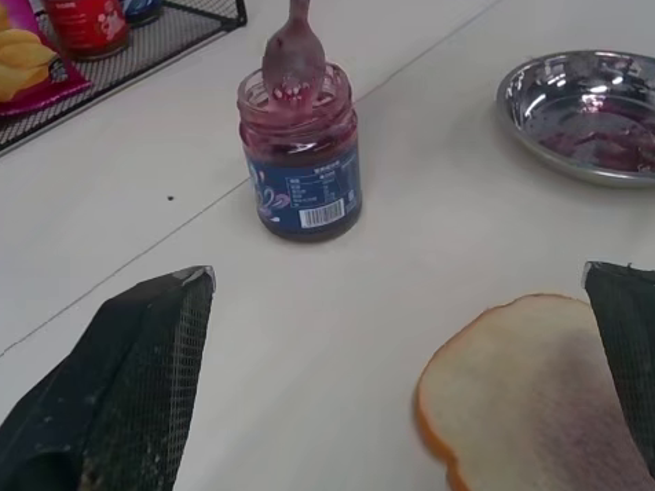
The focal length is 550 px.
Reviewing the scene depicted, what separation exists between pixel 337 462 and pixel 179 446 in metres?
0.133

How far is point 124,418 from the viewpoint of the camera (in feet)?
0.218

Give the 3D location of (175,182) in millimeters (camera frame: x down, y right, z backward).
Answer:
(-38, -91, -333)

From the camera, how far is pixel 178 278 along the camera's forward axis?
92mm

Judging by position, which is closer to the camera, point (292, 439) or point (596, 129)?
point (292, 439)

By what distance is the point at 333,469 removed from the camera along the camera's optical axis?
8.01 inches

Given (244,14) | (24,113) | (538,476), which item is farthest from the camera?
(244,14)

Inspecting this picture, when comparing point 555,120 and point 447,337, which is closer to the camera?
point 447,337

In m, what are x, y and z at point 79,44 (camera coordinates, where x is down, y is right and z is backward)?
(-0.162, -0.199, -0.441)

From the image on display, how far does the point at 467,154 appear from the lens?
0.328m

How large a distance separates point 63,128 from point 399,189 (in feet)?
0.800

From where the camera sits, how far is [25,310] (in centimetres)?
27.3

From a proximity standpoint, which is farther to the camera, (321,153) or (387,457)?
(321,153)

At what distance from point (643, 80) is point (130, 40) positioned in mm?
407

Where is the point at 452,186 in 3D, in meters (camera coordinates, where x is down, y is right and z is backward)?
(-0.034, 0.072, -0.309)

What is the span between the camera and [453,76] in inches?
15.51

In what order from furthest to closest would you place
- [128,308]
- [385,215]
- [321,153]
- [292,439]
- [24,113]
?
[24,113], [385,215], [321,153], [292,439], [128,308]

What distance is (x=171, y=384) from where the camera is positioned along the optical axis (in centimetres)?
8.1

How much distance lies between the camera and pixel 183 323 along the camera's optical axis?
0.087 m

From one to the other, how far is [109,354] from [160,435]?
16 mm

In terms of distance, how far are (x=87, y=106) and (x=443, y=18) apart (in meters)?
0.299

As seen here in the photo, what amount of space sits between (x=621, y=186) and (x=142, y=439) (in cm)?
28.9

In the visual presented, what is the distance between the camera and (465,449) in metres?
0.191
